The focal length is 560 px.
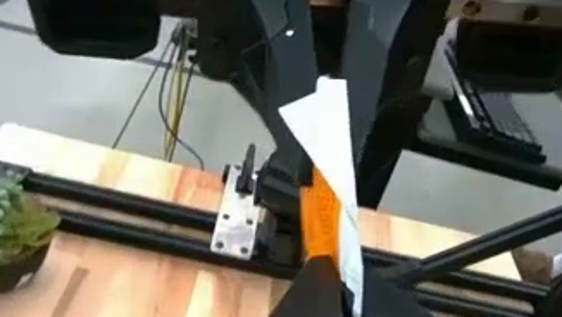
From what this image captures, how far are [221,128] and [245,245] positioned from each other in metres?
1.85

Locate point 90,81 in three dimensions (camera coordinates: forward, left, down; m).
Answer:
(2.692, 0.902, -0.361)

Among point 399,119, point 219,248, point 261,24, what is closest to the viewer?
point 261,24

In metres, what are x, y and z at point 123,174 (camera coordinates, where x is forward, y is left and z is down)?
(0.761, 0.213, 0.023)

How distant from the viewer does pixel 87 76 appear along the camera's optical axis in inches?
106.87

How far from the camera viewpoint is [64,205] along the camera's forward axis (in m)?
0.68

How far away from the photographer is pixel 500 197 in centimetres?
244.7

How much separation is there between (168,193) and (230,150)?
162.2 cm

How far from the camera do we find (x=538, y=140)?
3.168ft

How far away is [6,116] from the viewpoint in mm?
2308

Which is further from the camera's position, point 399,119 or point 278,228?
point 399,119

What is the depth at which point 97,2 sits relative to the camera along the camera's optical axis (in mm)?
194

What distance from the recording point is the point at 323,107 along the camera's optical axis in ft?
0.37

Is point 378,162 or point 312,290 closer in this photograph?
point 312,290

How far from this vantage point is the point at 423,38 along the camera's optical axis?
17.2 centimetres

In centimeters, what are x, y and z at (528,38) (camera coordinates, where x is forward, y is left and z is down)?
(20.2, -9.0, -4.3)

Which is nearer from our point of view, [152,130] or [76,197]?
[76,197]

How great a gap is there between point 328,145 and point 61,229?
0.62 metres

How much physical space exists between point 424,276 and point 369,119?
56.8cm

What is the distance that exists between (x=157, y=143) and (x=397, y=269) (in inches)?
73.12

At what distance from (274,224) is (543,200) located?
2196 millimetres

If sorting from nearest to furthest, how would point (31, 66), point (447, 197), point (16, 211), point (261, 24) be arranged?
1. point (261, 24)
2. point (16, 211)
3. point (447, 197)
4. point (31, 66)

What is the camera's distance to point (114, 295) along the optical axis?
1.964 feet
